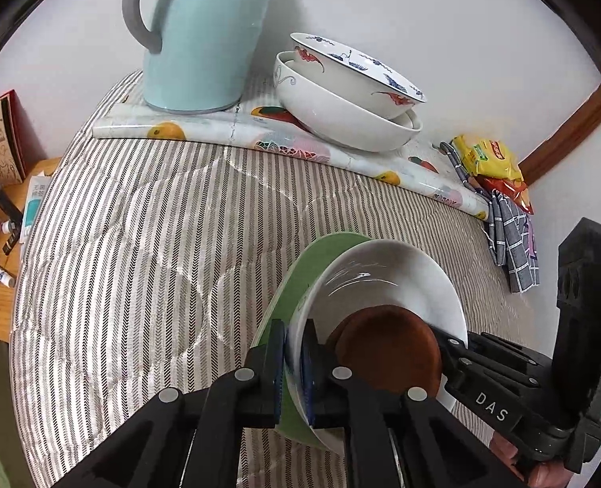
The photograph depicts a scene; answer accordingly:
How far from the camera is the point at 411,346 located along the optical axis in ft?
0.396

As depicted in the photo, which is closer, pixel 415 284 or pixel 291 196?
pixel 415 284

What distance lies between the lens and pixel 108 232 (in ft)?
0.470

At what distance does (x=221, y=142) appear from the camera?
0.690 ft

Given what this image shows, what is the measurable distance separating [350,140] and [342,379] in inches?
8.93

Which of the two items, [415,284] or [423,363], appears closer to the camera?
[423,363]

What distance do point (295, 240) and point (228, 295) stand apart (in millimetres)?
72

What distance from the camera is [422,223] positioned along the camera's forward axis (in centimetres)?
28.4

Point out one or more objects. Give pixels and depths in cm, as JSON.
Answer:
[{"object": "green plate", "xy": [314, 262], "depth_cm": 14.4}, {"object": "white bowl", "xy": [390, 274], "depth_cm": 14.8}, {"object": "striped desk", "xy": [135, 235], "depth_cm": 15.2}]

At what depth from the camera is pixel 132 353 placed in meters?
0.117

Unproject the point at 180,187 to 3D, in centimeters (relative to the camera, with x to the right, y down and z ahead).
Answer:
(-9.8, -4.9, 18.2)

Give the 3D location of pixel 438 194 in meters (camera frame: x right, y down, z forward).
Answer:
(0.196, -0.074, 0.305)

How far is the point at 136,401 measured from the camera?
0.104 m

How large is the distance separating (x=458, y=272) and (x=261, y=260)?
262 mm

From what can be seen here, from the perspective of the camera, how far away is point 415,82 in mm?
332

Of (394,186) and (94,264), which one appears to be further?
(394,186)

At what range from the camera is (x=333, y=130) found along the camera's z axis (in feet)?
0.742

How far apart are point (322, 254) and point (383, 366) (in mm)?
75
